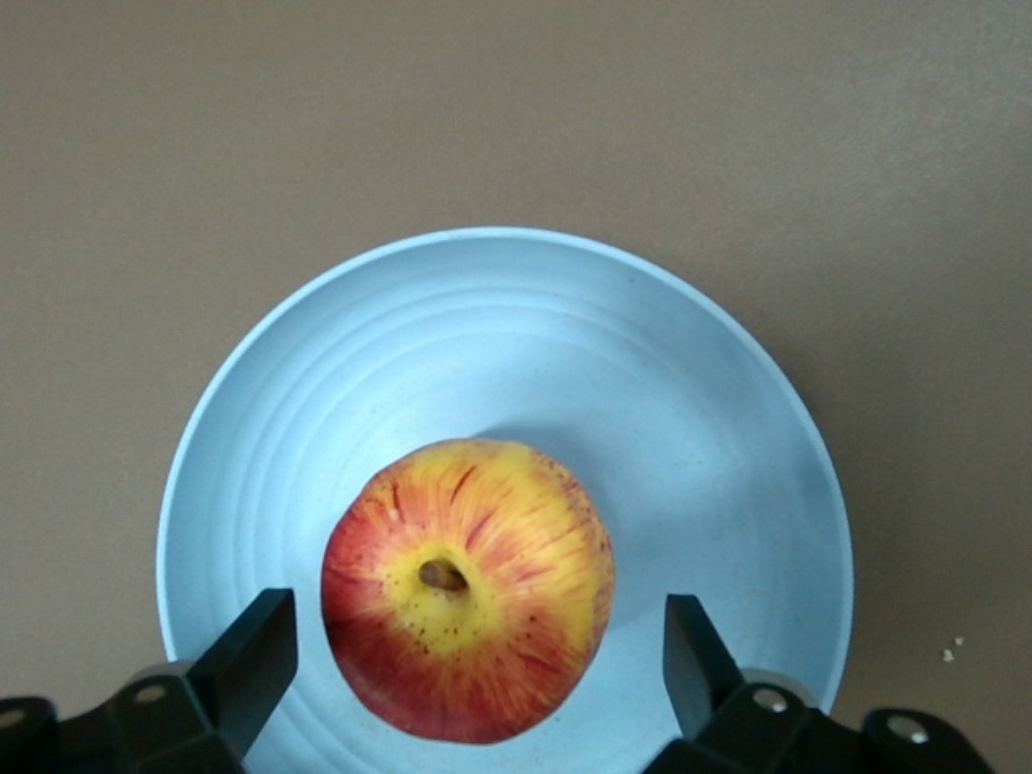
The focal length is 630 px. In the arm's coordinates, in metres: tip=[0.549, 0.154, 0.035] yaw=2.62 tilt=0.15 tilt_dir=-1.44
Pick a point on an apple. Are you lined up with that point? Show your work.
Apple: at (468, 565)
Spot straight below the gripper: (481, 630)
Offset right in the picture ≈ 0.001 m
Offset up in the picture ≈ 0.022 m
Picture right, in the arm's axes = (cos(yaw), sin(yaw)) = (cos(2.62), sin(2.62)) = (-0.867, 0.498)
Picture up, in the arm's axes = (-sin(yaw), cos(yaw)) = (-0.498, -0.867)
Move = offset right × picture right + offset up × picture up = 0.001 × (-0.867, 0.498) + 0.022 × (-0.498, -0.867) = (-0.012, -0.019) m
New position = tip + move = (0.549, 0.154) + (-0.012, -0.019) = (0.537, 0.135) m
Distance to move = √((-0.012)² + (-0.019)²) = 0.022 m
Lined up (within 0.02 m)? 0.022 ≥ 0.02, so no
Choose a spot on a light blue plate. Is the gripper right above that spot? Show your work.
Light blue plate: at (557, 342)
Spot straight below the gripper: (481, 630)
Offset right in the picture ≈ 0.021 m
Offset up in the picture ≈ 0.079 m
Picture right, in the arm's axes = (cos(yaw), sin(yaw)) = (cos(2.62), sin(2.62)) = (-0.867, 0.498)
Picture up, in the arm's axes = (-sin(yaw), cos(yaw)) = (-0.498, -0.867)
Move = offset right × picture right + offset up × picture up = 0.021 × (-0.867, 0.498) + 0.079 × (-0.498, -0.867) = (-0.058, -0.058) m
New position = tip + move = (0.549, 0.154) + (-0.058, -0.058) = (0.491, 0.096) m
Distance to move = √((-0.058)² + (-0.058)²) = 0.082 m
Lined up (within 0.02 m)? 0.082 ≥ 0.02, so no
